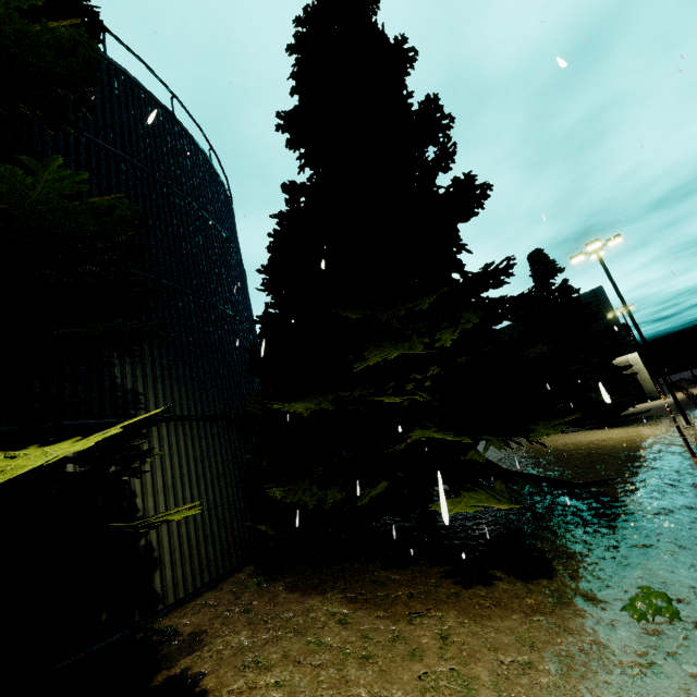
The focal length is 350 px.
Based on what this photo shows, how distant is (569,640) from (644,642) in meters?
0.71

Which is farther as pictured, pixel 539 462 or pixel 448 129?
pixel 539 462

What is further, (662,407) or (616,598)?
(662,407)

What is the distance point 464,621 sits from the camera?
4332 millimetres

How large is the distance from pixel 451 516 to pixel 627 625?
14.8 feet

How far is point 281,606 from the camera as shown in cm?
528

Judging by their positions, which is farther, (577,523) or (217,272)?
(217,272)

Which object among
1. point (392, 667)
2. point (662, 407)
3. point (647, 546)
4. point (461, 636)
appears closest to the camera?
point (392, 667)

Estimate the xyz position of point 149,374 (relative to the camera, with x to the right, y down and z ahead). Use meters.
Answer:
(-3.80, 0.49, 6.67)

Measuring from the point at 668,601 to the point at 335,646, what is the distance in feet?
12.4

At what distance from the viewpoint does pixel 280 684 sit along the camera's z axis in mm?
3686

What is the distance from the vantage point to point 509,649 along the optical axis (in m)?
3.77

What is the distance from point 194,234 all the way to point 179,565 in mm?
7760

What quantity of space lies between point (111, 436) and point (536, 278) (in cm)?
3260

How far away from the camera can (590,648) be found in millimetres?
3633

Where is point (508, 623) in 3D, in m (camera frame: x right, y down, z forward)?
(1.91, 3.30, 4.18)

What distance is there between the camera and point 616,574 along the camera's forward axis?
15.5 ft

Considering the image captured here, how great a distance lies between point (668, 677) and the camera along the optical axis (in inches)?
126

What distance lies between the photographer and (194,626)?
16.3 feet

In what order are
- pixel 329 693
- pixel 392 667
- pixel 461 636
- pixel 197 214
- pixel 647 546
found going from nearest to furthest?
pixel 329 693 < pixel 392 667 < pixel 461 636 < pixel 647 546 < pixel 197 214

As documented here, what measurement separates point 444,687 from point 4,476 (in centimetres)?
410

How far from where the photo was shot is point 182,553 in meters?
5.99

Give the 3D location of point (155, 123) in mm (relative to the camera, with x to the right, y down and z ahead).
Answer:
(-5300, -6166, 9555)
